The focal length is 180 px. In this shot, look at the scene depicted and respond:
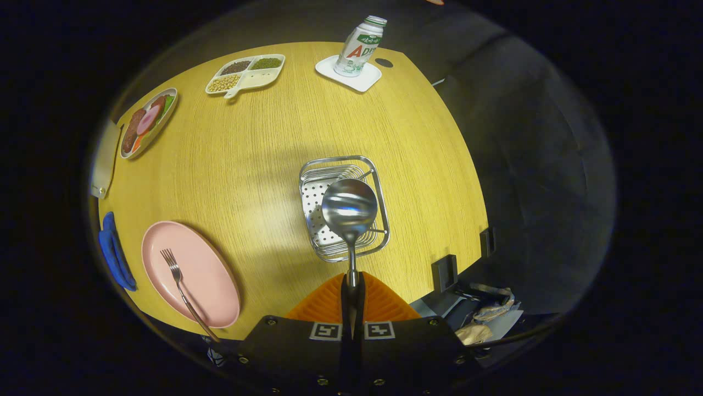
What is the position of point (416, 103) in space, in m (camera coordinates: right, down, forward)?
(0.155, -0.298, 0.371)

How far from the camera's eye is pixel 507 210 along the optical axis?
54.9 centimetres

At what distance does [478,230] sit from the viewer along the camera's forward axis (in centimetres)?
38.3

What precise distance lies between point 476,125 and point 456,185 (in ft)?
1.409

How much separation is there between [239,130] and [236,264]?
24.1 cm

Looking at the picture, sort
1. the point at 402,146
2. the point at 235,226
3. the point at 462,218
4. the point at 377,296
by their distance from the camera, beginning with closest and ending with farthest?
the point at 377,296
the point at 235,226
the point at 402,146
the point at 462,218

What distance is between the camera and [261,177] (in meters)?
0.236

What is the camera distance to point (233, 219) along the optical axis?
0.215m

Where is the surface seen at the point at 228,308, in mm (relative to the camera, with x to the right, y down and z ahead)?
(-191, 177, 174)

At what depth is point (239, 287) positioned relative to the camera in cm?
20.2

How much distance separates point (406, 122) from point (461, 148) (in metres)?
0.180

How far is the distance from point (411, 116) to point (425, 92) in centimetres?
17.6

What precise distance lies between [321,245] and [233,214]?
5.50 inches

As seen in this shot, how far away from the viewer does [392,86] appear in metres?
0.358

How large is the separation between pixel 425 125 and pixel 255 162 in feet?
1.206

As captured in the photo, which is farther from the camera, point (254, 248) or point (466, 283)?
point (466, 283)

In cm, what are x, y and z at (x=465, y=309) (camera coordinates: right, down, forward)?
(60.3, 65.6, 69.2)

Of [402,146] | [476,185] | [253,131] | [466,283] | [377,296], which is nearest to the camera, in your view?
[377,296]

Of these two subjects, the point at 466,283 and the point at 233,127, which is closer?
the point at 233,127

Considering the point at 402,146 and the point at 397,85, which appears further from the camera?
the point at 397,85

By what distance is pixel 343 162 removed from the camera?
28.2cm

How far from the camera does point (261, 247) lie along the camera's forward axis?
0.734 feet

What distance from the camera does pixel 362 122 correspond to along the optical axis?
1.001 ft
